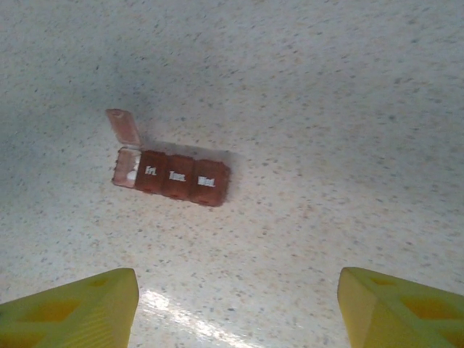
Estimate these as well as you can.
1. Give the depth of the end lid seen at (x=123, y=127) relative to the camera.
about 25.7 cm
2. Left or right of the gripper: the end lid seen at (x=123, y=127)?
left
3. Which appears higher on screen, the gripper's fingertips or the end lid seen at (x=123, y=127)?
the end lid seen at (x=123, y=127)
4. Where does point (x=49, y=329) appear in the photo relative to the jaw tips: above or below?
below
